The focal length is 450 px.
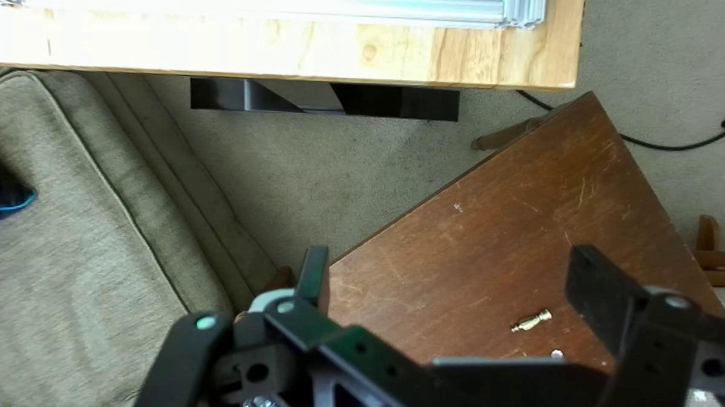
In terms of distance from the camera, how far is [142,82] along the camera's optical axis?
1056 mm

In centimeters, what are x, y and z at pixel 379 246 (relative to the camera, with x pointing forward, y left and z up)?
(60.6, -2.4, -5.8)

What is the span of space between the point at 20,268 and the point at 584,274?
875 millimetres

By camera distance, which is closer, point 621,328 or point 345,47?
point 621,328

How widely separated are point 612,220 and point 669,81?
0.710 meters

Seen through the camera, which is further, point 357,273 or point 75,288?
point 75,288

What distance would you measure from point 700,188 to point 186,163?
1.258 metres

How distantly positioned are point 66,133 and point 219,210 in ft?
1.204

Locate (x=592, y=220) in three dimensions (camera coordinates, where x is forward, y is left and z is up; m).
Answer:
(0.598, -0.310, -0.023)

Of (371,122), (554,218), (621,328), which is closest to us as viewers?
(621,328)

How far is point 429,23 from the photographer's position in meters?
0.414

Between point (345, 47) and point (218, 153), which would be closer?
point (345, 47)

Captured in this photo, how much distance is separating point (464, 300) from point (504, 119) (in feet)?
2.062

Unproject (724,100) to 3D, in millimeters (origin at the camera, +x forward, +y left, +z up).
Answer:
(1081, -883, 252)

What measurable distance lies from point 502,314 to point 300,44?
438mm

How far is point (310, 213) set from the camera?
1153 millimetres

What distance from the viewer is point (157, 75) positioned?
110.4 centimetres

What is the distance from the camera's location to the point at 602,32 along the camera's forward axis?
42.14 inches

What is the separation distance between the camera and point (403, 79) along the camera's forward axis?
42.3 centimetres

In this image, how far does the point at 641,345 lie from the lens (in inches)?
3.60

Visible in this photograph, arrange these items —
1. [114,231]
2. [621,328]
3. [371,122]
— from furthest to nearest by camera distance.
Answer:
[371,122], [114,231], [621,328]

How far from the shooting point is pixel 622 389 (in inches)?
3.00

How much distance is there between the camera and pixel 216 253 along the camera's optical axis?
891mm
